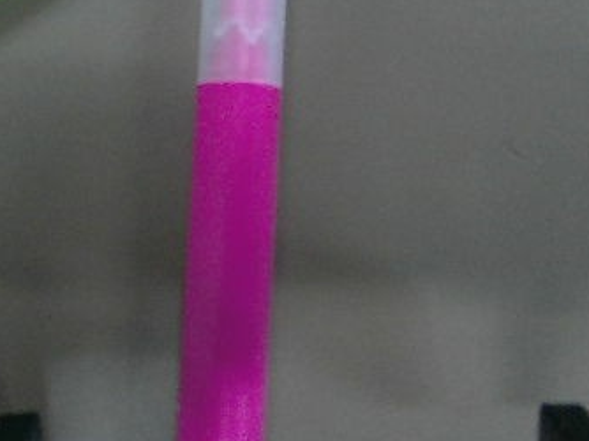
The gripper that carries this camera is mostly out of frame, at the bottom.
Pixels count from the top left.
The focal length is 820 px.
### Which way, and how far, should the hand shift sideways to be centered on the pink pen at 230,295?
1.1 cm to the left

